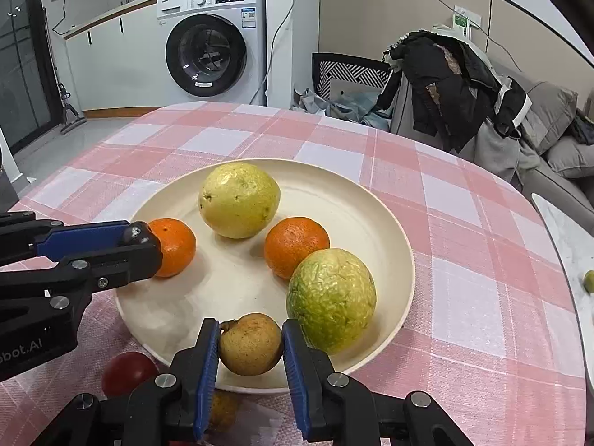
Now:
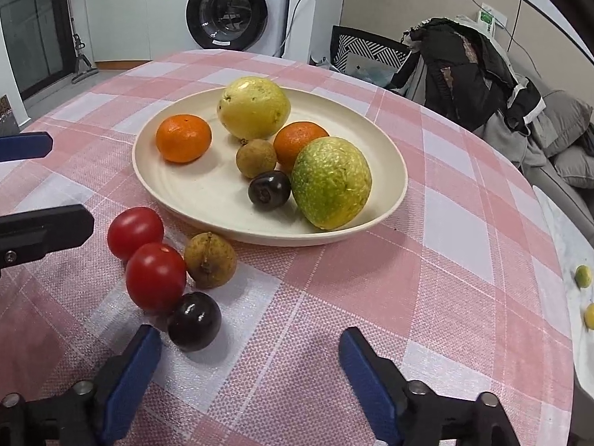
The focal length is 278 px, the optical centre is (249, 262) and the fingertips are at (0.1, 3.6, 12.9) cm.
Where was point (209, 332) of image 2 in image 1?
out of view
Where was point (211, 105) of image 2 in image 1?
[194, 191]
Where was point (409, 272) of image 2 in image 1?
[417, 377]
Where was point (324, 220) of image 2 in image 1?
[325, 350]
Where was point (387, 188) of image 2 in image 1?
[394, 284]
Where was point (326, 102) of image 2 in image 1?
[318, 171]
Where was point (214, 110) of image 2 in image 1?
[196, 202]
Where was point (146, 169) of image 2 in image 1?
[127, 303]
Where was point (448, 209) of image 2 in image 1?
[457, 279]
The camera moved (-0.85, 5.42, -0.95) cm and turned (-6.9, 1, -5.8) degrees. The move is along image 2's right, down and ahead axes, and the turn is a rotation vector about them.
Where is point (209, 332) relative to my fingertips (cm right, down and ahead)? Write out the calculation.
Match in image 1: out of view, so can't triangulate
Estimated depth ≈ 11.3 cm
Right of the camera ≈ -1.7 cm
Down from the camera ≈ 3.0 cm
Offset = (right, down, depth) - fingertips = (-1.7, 3.0, 11.3) - (0.1, 3.6, 12.9) = (-1.8, -0.6, -1.6) cm
Is that point where the fingertips would close? maybe
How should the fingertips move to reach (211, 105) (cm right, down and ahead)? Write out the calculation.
Match in image 1: (194, 191)
Lens distortion: too large to triangulate
Estimated depth ≈ 23.1 cm
Right of the camera ≈ -3.5 cm
Down from the camera ≈ -14.9 cm
Offset = (right, down, depth) - fingertips = (-3.5, -14.9, 23.1) - (0.1, 3.6, 12.9) = (-3.6, -18.5, 10.2) cm
Is that point where the fingertips would close? no
